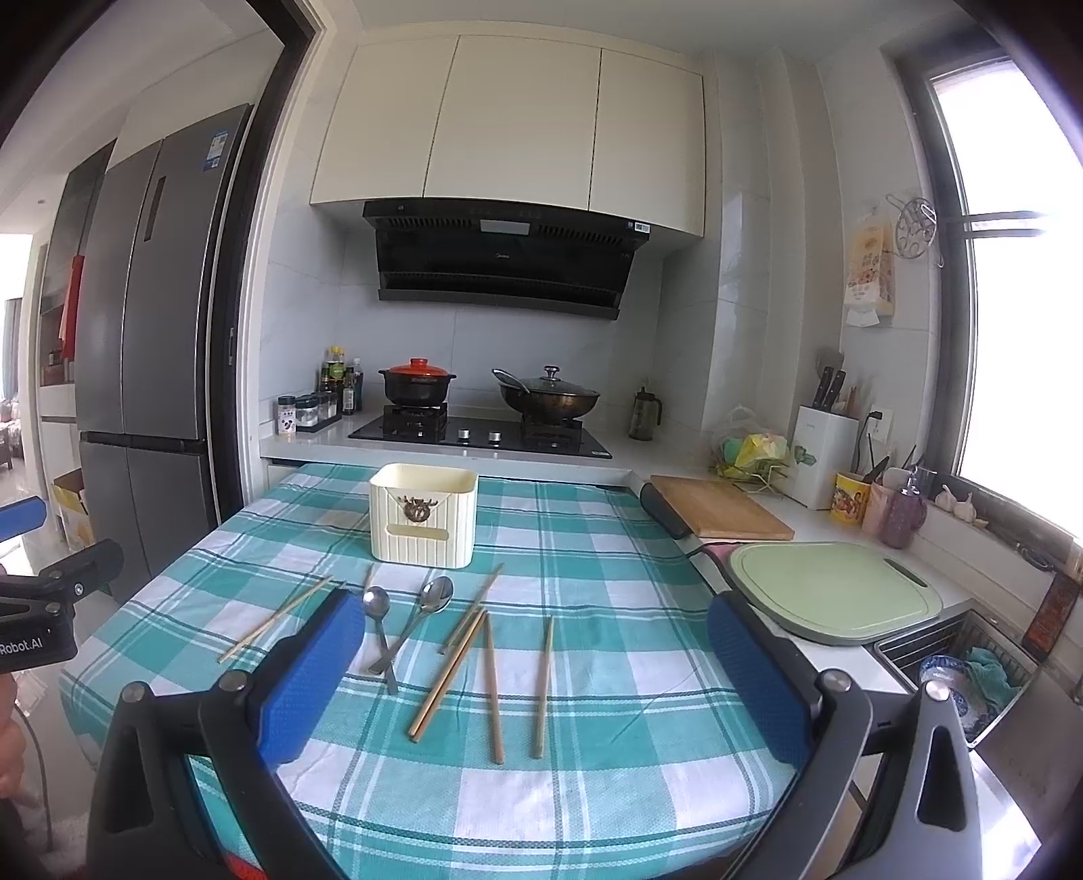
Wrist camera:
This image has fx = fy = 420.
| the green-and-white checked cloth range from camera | 11.4 in |
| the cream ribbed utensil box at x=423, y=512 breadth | 6.3 in |
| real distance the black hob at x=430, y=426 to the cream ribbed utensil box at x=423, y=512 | 27.7 in |
